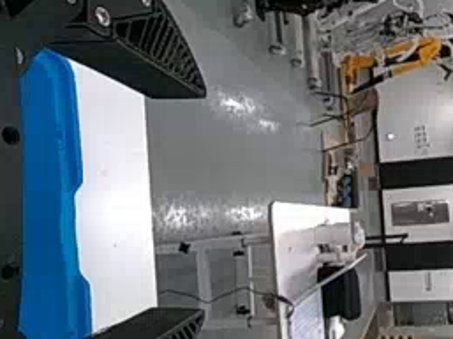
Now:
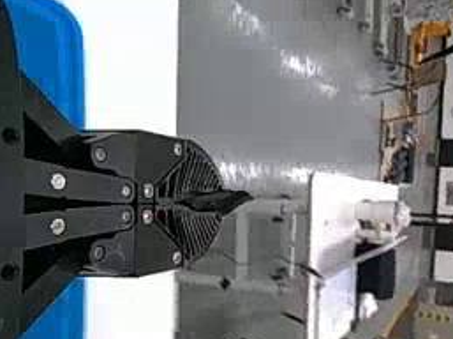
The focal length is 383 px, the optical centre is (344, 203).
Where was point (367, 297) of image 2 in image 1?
[334, 321]
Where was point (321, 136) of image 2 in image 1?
[267, 170]
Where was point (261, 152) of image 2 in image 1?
[214, 192]
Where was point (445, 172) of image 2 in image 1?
[387, 194]
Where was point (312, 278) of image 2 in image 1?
[282, 305]
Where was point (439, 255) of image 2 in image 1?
[392, 275]
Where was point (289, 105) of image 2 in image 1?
[233, 141]
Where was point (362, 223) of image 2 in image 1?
[321, 247]
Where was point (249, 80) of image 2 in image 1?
[190, 120]
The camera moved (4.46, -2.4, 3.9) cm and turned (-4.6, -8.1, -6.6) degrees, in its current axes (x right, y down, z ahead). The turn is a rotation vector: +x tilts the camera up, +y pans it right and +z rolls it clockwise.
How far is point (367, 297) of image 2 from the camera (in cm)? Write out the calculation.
Same point in image 1: (334, 321)
Lens distortion: small
Corrected for the turn = (334, 321) rotated by (4.6, 8.1, 6.6) degrees = (376, 290)
Shift in x = 376 - 367 = 9 px, too small to triangulate
Depth: about 168.7 cm
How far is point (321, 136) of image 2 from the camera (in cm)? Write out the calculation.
Same point in image 1: (267, 170)
Lens distortion: small
Corrected for the turn = (267, 170) rotated by (4.6, 8.1, 6.6) degrees = (328, 134)
Shift in x = 328 - 321 = 7 px, too small to triangulate
Depth: about 300.4 cm
